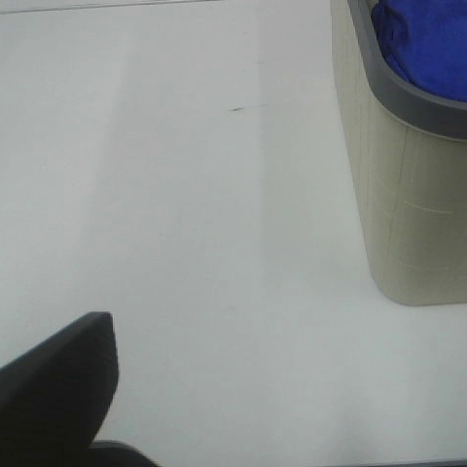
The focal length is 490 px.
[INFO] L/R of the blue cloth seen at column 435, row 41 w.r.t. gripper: right
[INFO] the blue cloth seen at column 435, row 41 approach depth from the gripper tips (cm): 34.7
